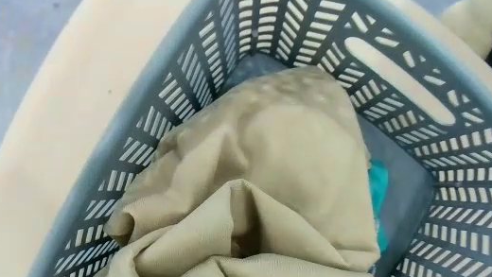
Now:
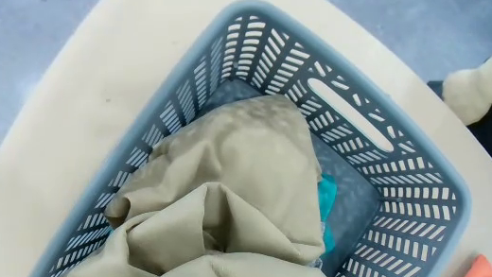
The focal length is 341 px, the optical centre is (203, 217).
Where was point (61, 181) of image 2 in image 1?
[64, 187]
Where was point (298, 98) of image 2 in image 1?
[335, 67]
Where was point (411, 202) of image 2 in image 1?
[473, 187]
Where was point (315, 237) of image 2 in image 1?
[367, 240]
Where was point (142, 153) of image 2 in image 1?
[143, 146]
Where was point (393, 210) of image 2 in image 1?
[451, 197]
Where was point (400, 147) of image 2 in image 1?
[464, 118]
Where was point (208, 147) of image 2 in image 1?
[228, 135]
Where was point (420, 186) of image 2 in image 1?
[486, 166]
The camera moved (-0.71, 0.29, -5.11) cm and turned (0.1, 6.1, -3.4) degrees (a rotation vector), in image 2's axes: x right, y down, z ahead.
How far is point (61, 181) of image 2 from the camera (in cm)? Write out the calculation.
Match in image 1: (64, 187)
Lens distortion: too large to triangulate
Depth by eye ≈ 31.6 cm
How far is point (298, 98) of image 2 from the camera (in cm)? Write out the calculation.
Match in image 1: (335, 67)
Lens distortion: too large to triangulate
Depth by eye ≈ 26.4 cm
